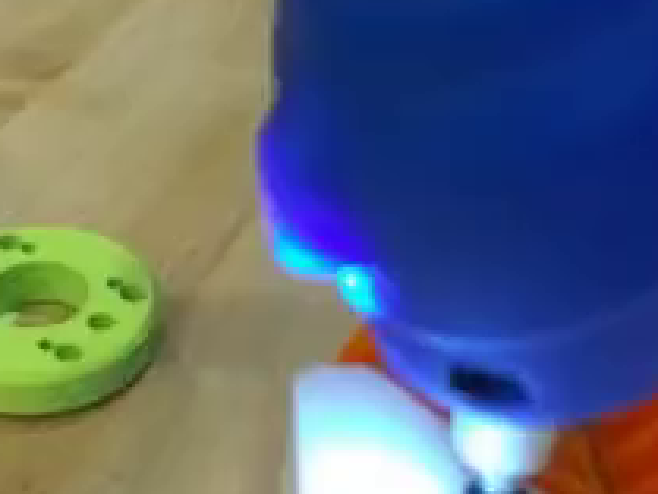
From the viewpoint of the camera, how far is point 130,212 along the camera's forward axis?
1.597 ft

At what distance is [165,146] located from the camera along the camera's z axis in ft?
1.741

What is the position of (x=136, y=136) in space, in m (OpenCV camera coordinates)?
(-0.091, -0.052, 0.537)

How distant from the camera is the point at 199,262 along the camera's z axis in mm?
462

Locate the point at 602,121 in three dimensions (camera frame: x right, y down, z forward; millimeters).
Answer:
(19, -9, 83)

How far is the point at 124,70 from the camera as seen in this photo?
0.587 meters

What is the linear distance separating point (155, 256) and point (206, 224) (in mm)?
30

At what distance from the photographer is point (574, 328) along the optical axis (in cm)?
9.6

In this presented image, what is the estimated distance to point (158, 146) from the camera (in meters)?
0.530

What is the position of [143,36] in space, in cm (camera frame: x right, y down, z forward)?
(-10.2, -11.5, 61.8)

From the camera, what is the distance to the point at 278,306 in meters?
0.444

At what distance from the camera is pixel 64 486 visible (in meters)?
0.363

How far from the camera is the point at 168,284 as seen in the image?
449 millimetres

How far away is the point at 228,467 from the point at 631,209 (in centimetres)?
30.2
